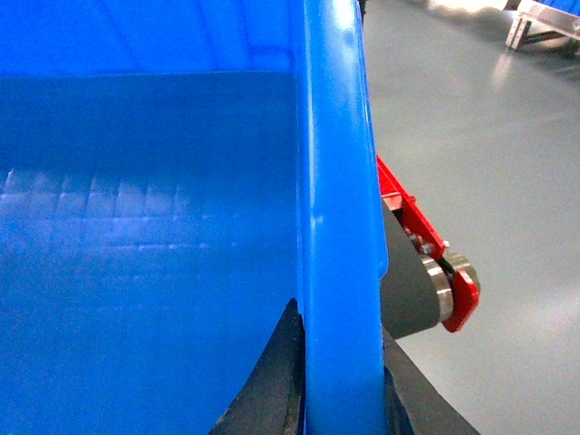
1. Quick one: depth of the red-and-grey wheel at (434, 289)? Reply in plain English.
Roughly 42.4 cm from the viewpoint.
2. Now find how far the red-and-grey wheel at (434, 289) is from the point at (272, 409). Reply in plain English.
approx 40.1 cm
3. Need depth of the point at (329, 348) from the camera. Reply in plain English.
The camera is 7.2 cm from the point at (329, 348).
4. Taking depth into account, what's the distance between the point at (58, 98) and the point at (243, 246)? Reply in plain English.
Best guess: 18.7 cm.
5. Quick one: depth of the point at (58, 98)? Reply in plain English.
Its depth is about 27.4 cm.
6. What's the camera depth reading for the point at (33, 236)? Reply in plain English.
That's 24.6 cm.
7. Give the depth of the point at (243, 246) relative to the camera. Reply in plain English.
Approximately 23.9 cm.
8. How far from the camera would you say the point at (32, 275) is? Reply in plain English.
Looks like 23.6 cm.
